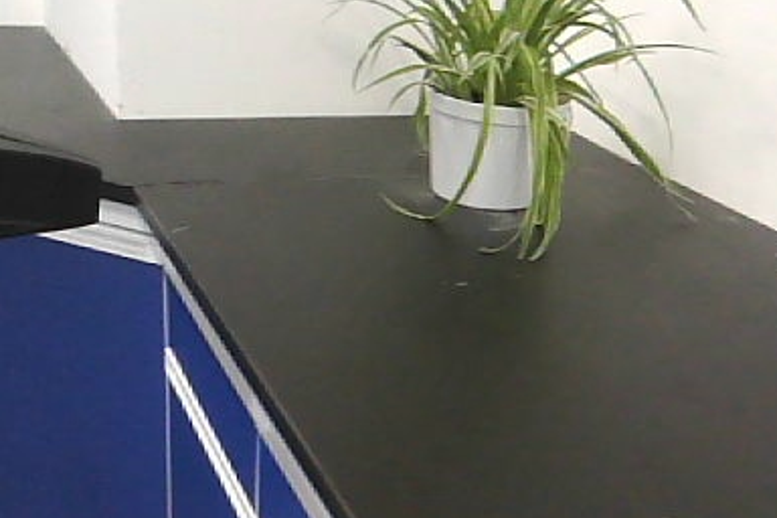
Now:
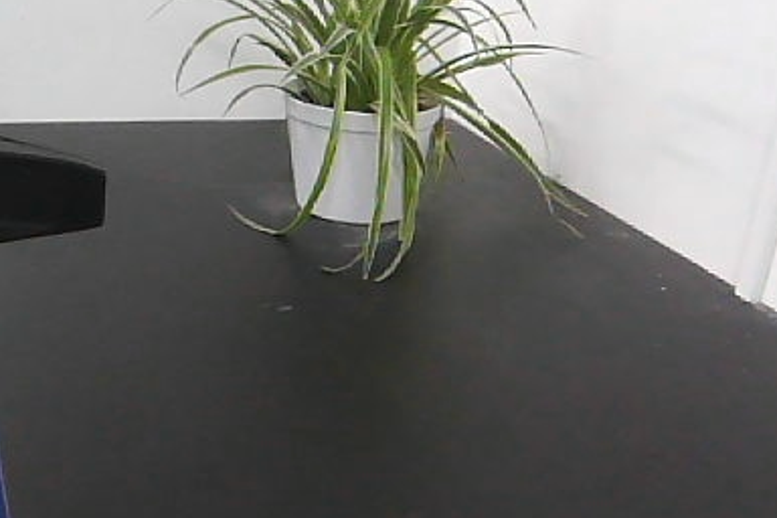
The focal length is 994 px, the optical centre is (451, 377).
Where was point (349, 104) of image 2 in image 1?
[497, 99]
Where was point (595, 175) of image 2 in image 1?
[697, 165]
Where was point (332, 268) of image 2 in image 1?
[489, 249]
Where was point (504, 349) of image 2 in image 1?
[667, 318]
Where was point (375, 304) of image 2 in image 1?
[539, 280]
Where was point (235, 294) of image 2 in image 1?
[415, 272]
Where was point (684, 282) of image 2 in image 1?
out of view
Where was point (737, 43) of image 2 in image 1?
out of view
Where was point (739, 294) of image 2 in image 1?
out of view
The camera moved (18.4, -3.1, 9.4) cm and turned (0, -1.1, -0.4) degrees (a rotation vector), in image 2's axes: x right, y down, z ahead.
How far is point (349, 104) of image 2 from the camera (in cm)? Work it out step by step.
Match in image 1: (497, 99)
Lens distortion: small
Without the rotation = (497, 99) rotated by (0, 1.1, 0.4) degrees = (518, 99)
Shift in x = 518 − 349 = 169 px
Pixels from centre = 518 − 451 = 67 px
Depth = (focal length × move right − pixels from centre × move ahead) ÷ shift = (994 × 18.4 − 67 × 9.4) ÷ 169 = (18289.6 − 629.8) ÷ 169 = 17659.8 ÷ 169 = 104.5 cm
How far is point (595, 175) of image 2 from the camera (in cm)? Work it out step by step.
Match in image 1: (697, 165)
Lens distortion: small
Without the rotation = (697, 165) rotated by (0, 1.1, 0.4) degrees = (719, 166)
Shift in x = 719 − 595 = 124 px
Pixels from centre = 719 − 451 = 268 px
Depth = (focal length × move right − pixels from centre × move ahead) ÷ shift = (994 × 18.4 − 268 × 9.4) ÷ 124 = (18289.6 − 2519.2) ÷ 124 = 15770.4 ÷ 124 = 127.2 cm
